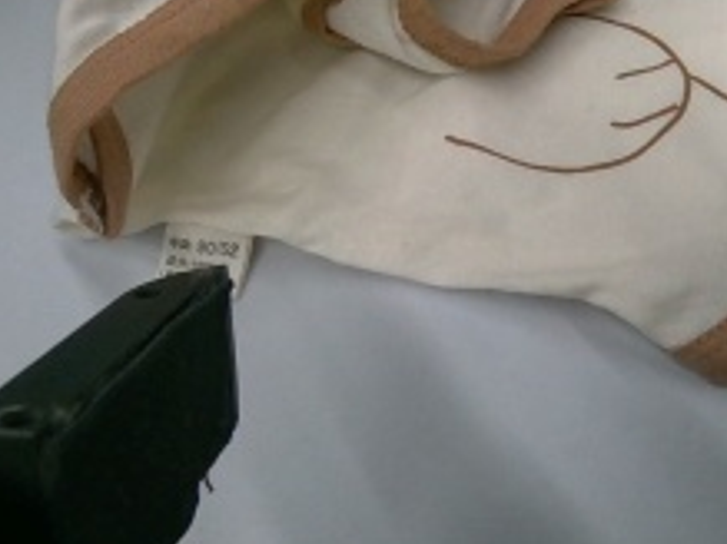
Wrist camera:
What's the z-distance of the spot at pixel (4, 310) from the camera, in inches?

6.9 inches

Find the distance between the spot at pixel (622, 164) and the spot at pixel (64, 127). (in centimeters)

11.2 centimeters

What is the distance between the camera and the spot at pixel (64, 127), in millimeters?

148 millimeters

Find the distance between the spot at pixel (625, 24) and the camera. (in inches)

6.6 inches

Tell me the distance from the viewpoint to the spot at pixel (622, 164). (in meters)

0.149 meters

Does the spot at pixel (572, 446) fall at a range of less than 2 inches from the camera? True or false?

False

